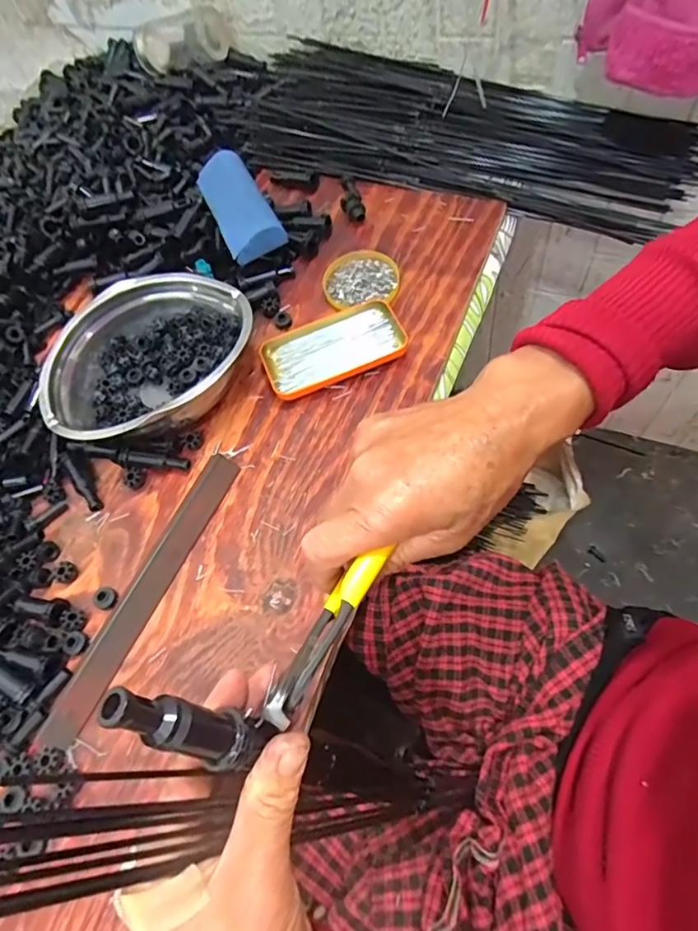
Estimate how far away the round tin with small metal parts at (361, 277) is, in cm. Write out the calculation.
Edges: (322, 280), (400, 280)
True size ≈ 8.6 cm
Size in the image = 400 − 322 = 78 px
Focal length ≈ 530 px
Distance from the camera = focal length × true size / size in the image = 530 × 8.6 / 78 = 58.4 cm
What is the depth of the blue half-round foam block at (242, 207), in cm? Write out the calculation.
Edges: (213, 154), (267, 254)
True size ≈ 12.9 cm
Size in the image = √((267 − 213)² + (254 − 154)²) = 114 px
Distance from the camera = focal length × true size / size in the image = 530 × 12.9 / 114 = 60.0 cm
